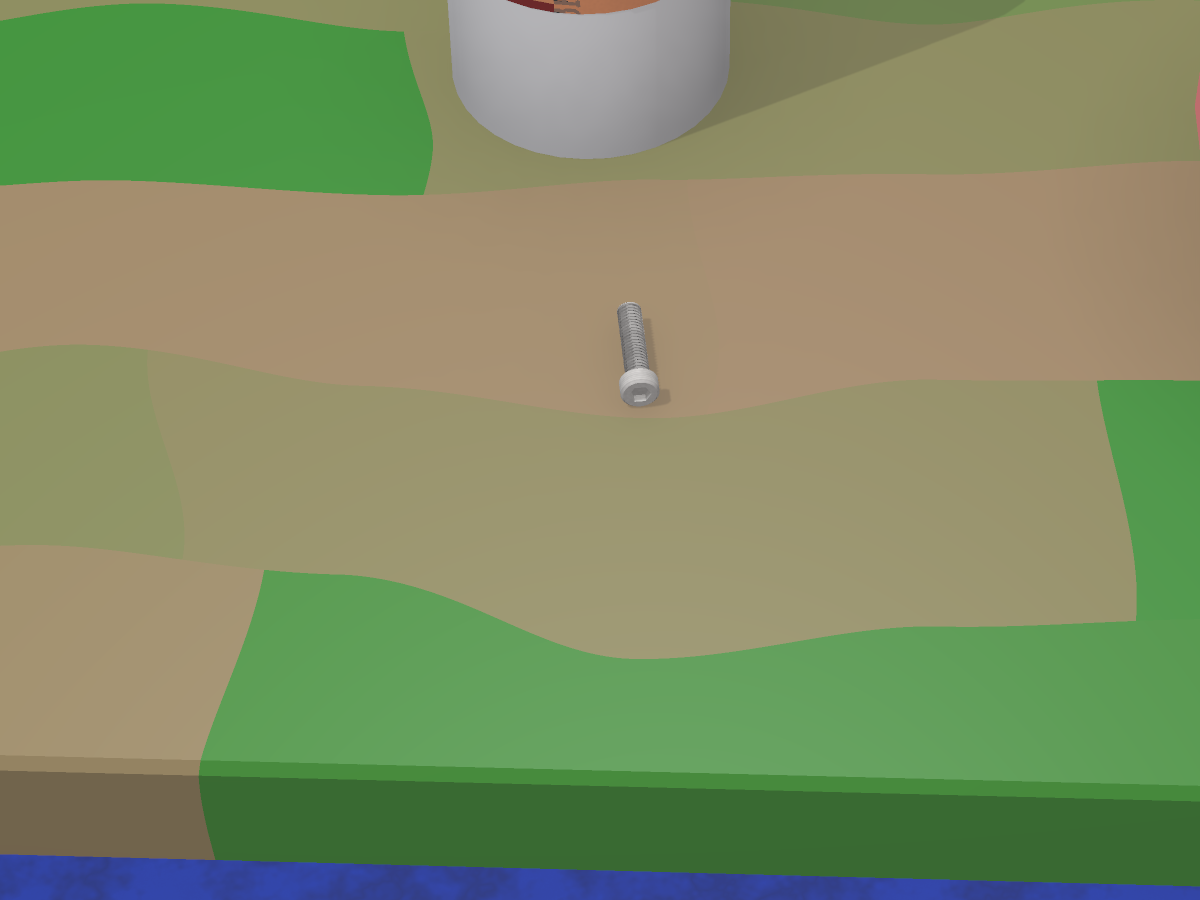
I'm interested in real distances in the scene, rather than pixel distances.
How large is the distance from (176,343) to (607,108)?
10.3 cm

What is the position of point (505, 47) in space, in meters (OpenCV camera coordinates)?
(-0.019, -0.083, 0.732)

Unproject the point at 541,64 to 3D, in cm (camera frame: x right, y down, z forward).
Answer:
(-1.2, -7.9, 73.1)

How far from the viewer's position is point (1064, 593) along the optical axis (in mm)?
666

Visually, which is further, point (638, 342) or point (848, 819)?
point (638, 342)

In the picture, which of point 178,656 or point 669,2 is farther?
point 669,2

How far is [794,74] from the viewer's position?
765 mm

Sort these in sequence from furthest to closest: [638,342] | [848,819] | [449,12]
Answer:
[449,12]
[638,342]
[848,819]

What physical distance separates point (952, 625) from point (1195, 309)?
0.321ft

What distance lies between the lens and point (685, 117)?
2.461ft

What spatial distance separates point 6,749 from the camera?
0.65m

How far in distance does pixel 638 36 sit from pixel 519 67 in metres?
0.03

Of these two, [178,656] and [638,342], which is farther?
[638,342]

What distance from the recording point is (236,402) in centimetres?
70.3

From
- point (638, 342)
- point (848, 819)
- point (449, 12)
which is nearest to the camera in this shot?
point (848, 819)

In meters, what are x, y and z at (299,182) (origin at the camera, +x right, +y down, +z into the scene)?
(-0.063, -0.056, 0.745)

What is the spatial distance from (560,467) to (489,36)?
100 mm

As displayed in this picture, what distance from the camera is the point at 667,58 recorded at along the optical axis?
2.408 feet

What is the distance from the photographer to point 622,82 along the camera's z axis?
733 millimetres

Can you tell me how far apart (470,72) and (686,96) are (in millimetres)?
46

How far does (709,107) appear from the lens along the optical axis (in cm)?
75.6

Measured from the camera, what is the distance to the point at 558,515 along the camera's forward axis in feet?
2.23
